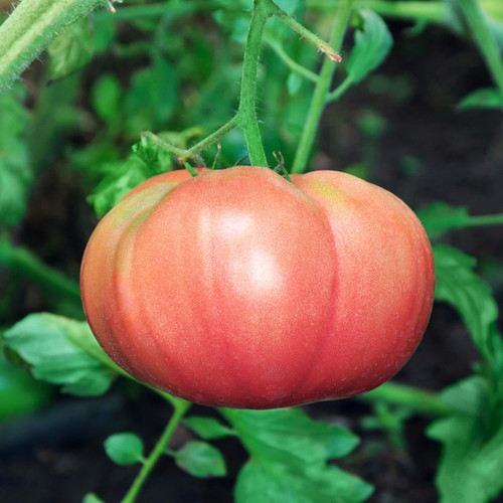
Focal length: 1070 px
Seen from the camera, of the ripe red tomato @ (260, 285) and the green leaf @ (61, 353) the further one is the green leaf.
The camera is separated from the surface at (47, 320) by 407mm.
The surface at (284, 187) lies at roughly 313mm from the camera.
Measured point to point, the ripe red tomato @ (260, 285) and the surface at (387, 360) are 47mm apart.
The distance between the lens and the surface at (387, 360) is 321mm.
